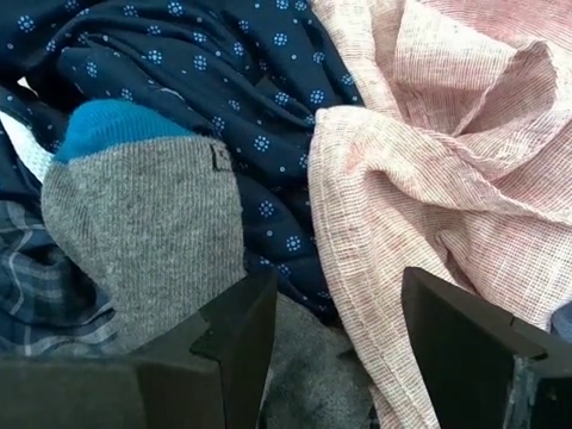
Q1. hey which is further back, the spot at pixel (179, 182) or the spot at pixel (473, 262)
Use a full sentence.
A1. Given the spot at pixel (179, 182) and the spot at pixel (473, 262), the farther one from the lens is the spot at pixel (473, 262).

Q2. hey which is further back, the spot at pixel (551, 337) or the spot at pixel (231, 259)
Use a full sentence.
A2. Given the spot at pixel (551, 337) and the spot at pixel (231, 259), the farther one from the lens is the spot at pixel (231, 259).

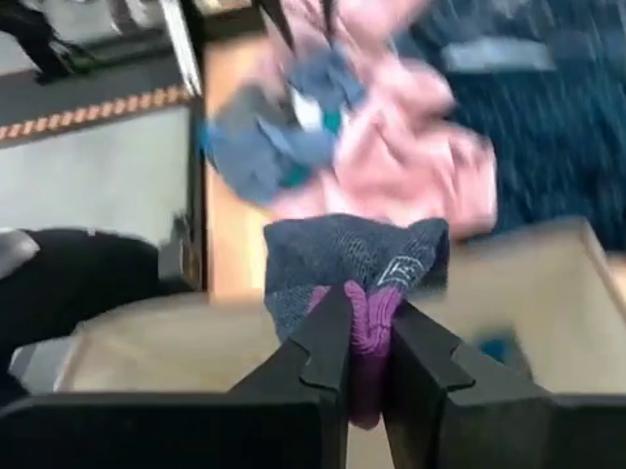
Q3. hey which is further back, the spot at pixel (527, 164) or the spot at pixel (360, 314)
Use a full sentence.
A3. Given the spot at pixel (527, 164) and the spot at pixel (360, 314), the farther one from the lens is the spot at pixel (527, 164).

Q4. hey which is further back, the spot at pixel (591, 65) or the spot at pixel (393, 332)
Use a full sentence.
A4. Given the spot at pixel (591, 65) and the spot at pixel (393, 332), the farther one from the lens is the spot at pixel (591, 65).

